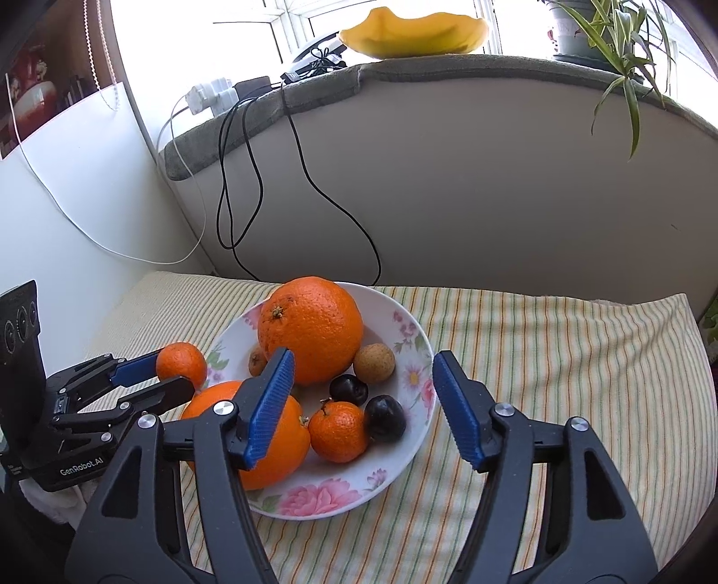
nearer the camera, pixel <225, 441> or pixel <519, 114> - Pixel <225, 441>.
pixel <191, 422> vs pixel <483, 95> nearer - Pixel <191, 422>.
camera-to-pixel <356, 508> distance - 12.6 cm.
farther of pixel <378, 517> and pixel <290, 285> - Pixel <290, 285>.
